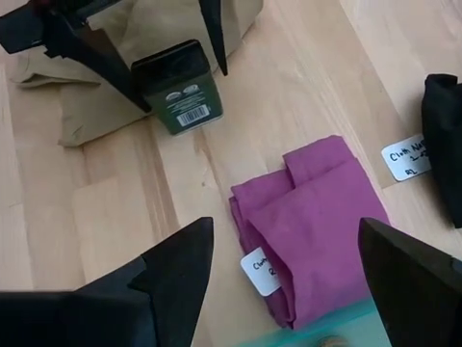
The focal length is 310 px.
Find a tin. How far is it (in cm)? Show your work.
Pixel: (178, 87)
Edges: (147, 101), (212, 75)
Size in pixels = sqrt((212 - 147)^2 + (101 - 75)^2) = 70 px
Actual size: about 5.6 cm
Distance = focal length * actual size / size in pixels = 310 * 5.6 / 70 = 24.8 cm
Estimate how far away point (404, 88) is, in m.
0.314
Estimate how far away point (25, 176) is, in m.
0.307
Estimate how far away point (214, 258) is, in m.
0.278
